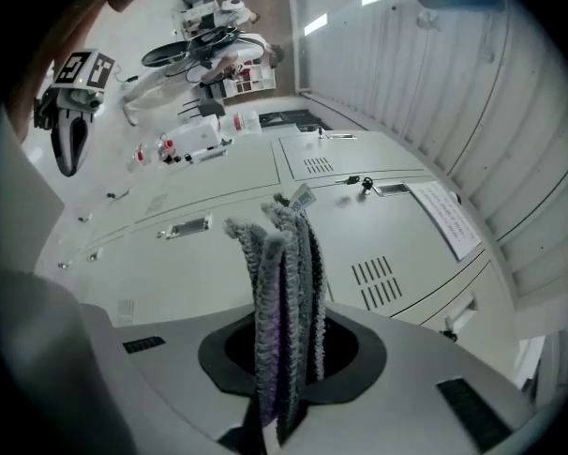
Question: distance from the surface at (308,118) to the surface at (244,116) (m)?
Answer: about 2.167 metres

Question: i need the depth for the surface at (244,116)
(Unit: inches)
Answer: about 52.7 inches

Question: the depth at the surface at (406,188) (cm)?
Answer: about 26.8 centimetres

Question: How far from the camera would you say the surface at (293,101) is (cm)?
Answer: about 294.2 centimetres

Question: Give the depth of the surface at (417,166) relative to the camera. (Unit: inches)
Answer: about 12.6 inches

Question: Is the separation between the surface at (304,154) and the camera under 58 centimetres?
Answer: yes

